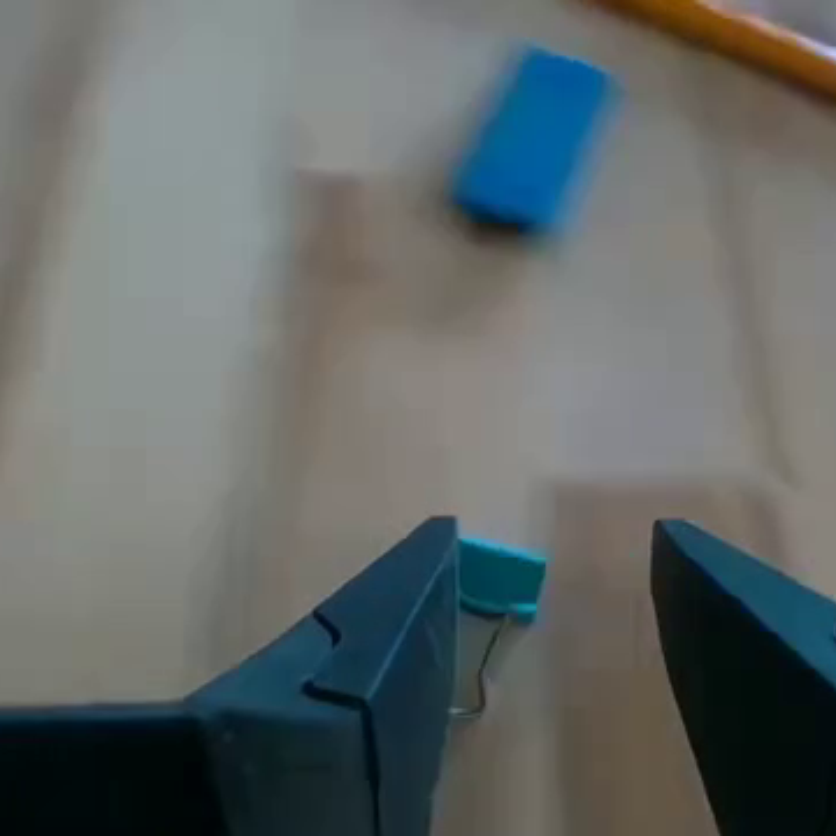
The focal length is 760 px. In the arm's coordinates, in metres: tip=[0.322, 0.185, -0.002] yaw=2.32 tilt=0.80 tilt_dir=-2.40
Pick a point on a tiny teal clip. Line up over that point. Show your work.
Tiny teal clip: pixel (500, 577)
Going straight down, the gripper lands at: (565, 555)
Gap right in the image ≈ -0.009 m
Gap up in the image ≈ -0.004 m
Image right, in the arm's axes = (cos(yaw), sin(yaw)) = (cos(2.32), sin(2.32)) = (-0.681, 0.732)
Image up, in the arm's axes = (-sin(yaw), cos(yaw)) = (-0.732, -0.681)
Move = gap right * image right + gap up * image up = -0.009 * (-0.681, 0.732) + (-0.004) * (-0.732, -0.681) = (0.009, -0.004) m
Target = tip + move = (0.322, 0.185) + (0.009, -0.004) = (0.331, 0.181) m
Length of the move = sqrt(0.009^2 + (-0.004)^2) = 0.010 m
Lined up before the move (within 0.02 m)? 0.010 < 0.02, so yes
